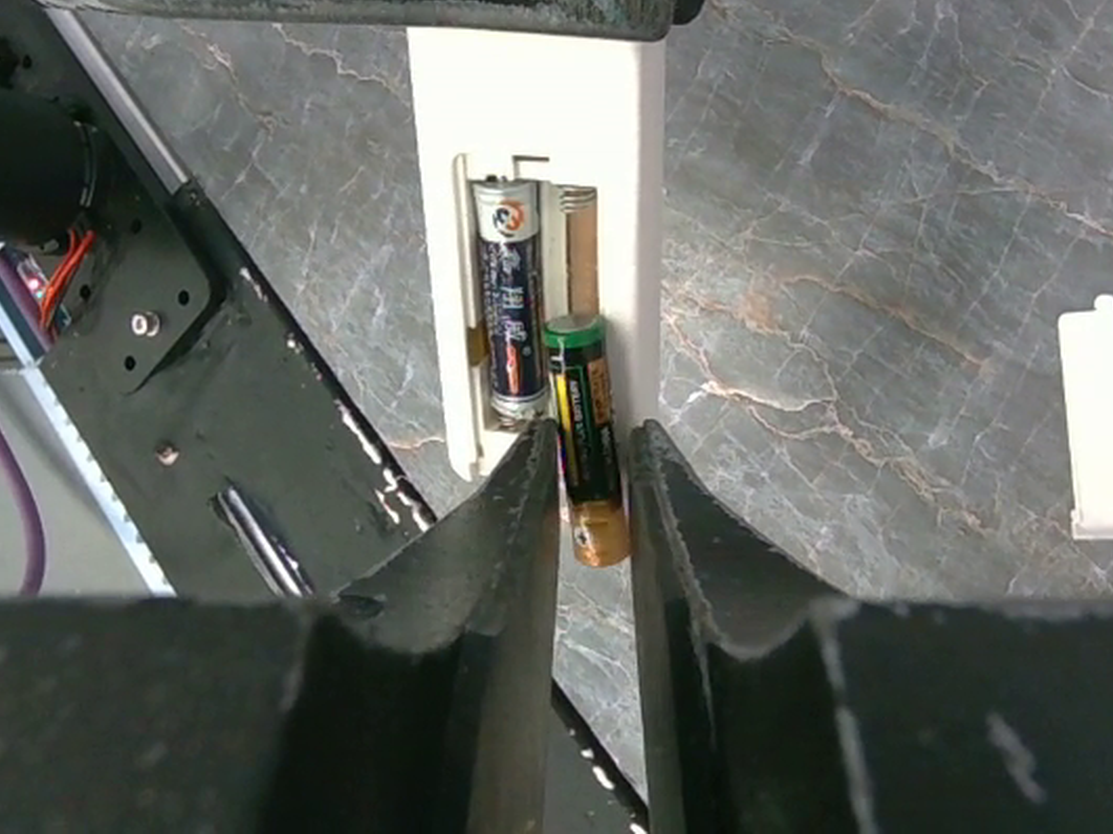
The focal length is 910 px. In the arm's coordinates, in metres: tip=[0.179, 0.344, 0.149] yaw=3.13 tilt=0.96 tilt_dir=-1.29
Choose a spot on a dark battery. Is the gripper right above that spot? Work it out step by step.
Dark battery: at (506, 200)
Going straight down, the gripper lands at: (593, 435)
Error right in the picture ~ -0.007 m
Error up in the picture ~ 0.037 m
Picture right, in the arm's axes = (cos(yaw), sin(yaw)) = (cos(3.13), sin(3.13)) = (-1.000, 0.012)
Picture up, in the arm's axes = (-sin(yaw), cos(yaw)) = (-0.012, -1.000)
Move = error right * picture right + error up * picture up = -0.007 * (-1.000, 0.012) + 0.037 * (-0.012, -1.000) = (0.007, -0.037) m
Target = tip + move = (0.179, 0.344) + (0.007, -0.037) = (0.186, 0.307) m
Distance to move = sqrt(0.007**2 + (-0.037)**2) = 0.038 m
Lined up (within 0.02 m)? 0.038 >= 0.02, so no
